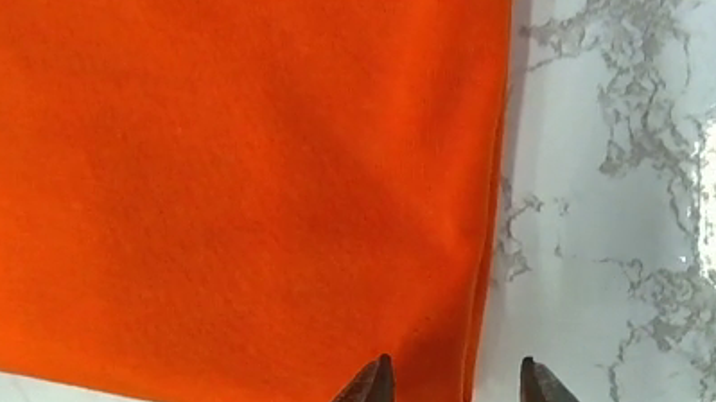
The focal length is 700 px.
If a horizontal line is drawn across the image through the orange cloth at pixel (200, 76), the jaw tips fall below it.
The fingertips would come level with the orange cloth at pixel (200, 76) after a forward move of 5.5 cm.
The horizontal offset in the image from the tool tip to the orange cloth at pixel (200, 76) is 5.7 cm left.
